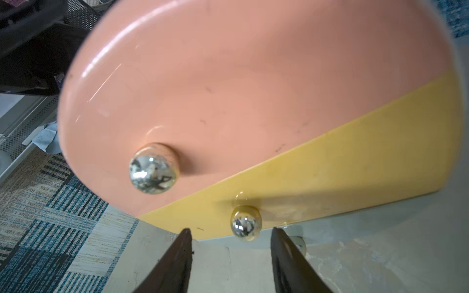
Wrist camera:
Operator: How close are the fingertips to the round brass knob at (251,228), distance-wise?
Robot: 0.018 meters.
